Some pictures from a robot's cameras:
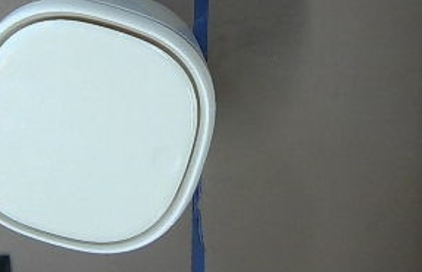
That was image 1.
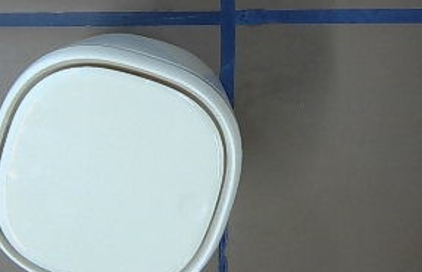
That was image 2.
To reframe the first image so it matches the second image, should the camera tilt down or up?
Up.
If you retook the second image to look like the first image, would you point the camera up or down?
Down.
